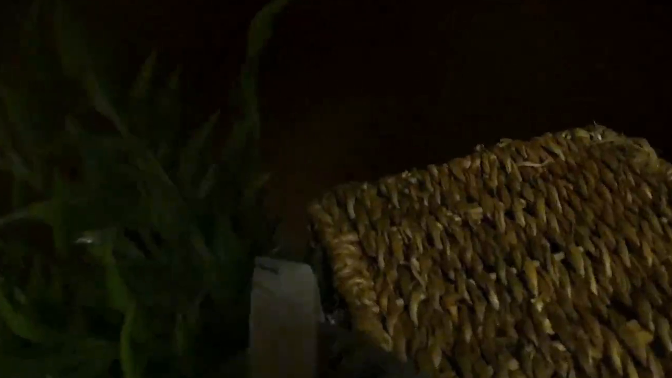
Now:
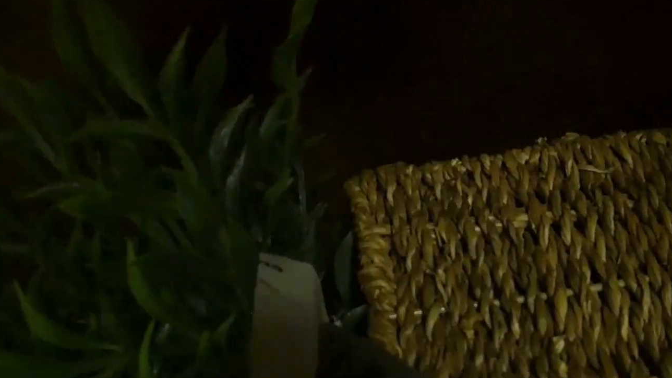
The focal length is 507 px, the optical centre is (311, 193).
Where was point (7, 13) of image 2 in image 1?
out of view
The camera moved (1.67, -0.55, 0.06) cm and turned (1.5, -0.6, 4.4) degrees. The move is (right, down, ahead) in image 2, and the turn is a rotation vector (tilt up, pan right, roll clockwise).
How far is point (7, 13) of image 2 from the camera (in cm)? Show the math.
Match in image 1: out of view, so can't triangulate
Depth by eye ≈ 22.8 cm
